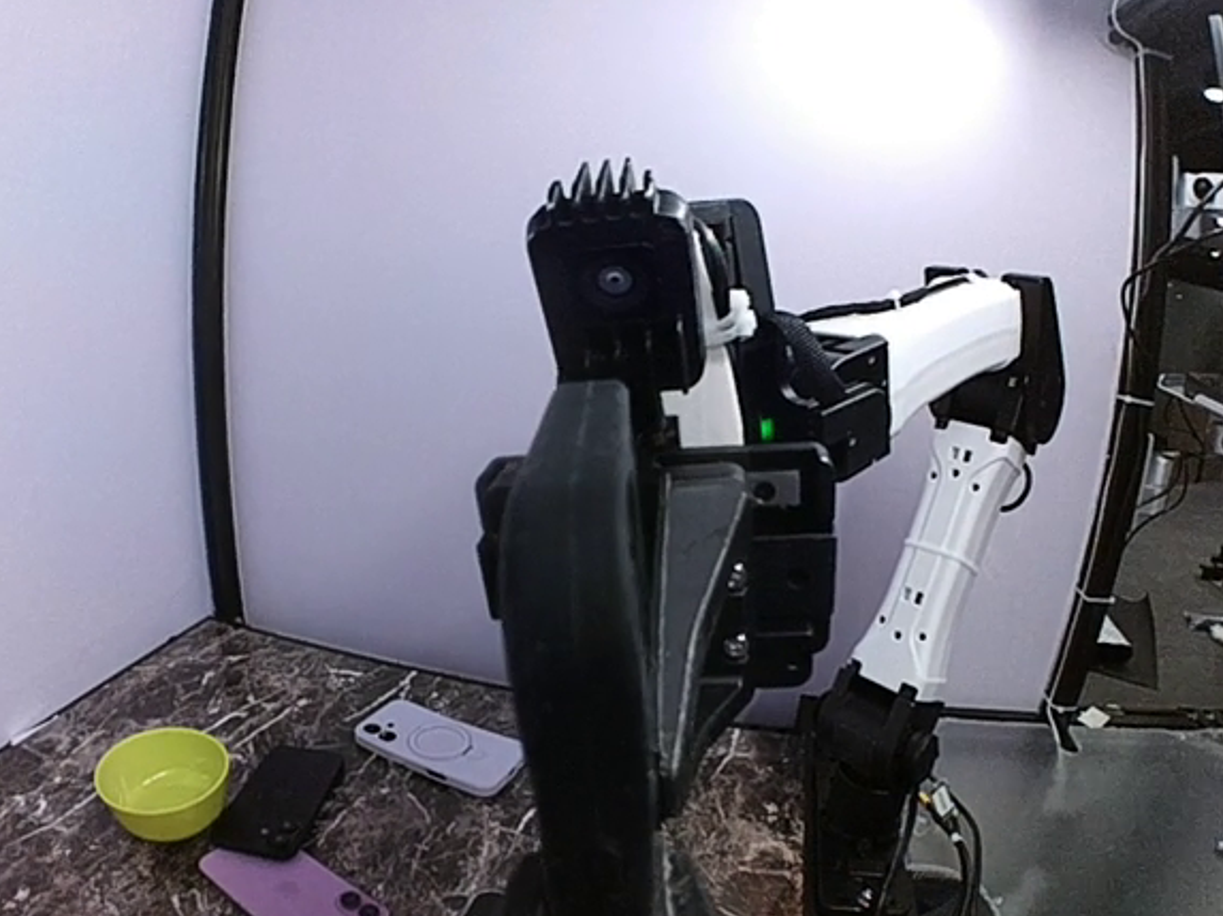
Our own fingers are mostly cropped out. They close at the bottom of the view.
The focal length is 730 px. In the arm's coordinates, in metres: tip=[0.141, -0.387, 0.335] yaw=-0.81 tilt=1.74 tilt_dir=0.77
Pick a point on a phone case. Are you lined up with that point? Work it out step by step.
Phone case: pixel (312, 908)
Spot straight below the gripper: (608, 878)
Offset right in the image ≈ -0.182 m
Offset up in the image ≈ 0.257 m, after correcting for the viewing angle (in raw pixels, the point is below the landing spot)
Image right, in the arm's axes = (cos(yaw), sin(yaw)) = (cos(-0.81), sin(-0.81)) = (0.689, -0.724)
Image up, in the arm's axes = (-sin(yaw), cos(yaw)) = (0.724, 0.689)
Move = offset right * image right + offset up * image up = -0.182 * (0.689, -0.724) + 0.257 * (0.724, 0.689) = (0.061, 0.309) m
Target = tip + move = (0.141, -0.387) + (0.061, 0.309) = (0.202, -0.078) m
Distance to move = sqrt(0.061^2 + 0.309^2) = 0.315 m
Lined up (within 0.02 m)? 0.315 >= 0.02, so no
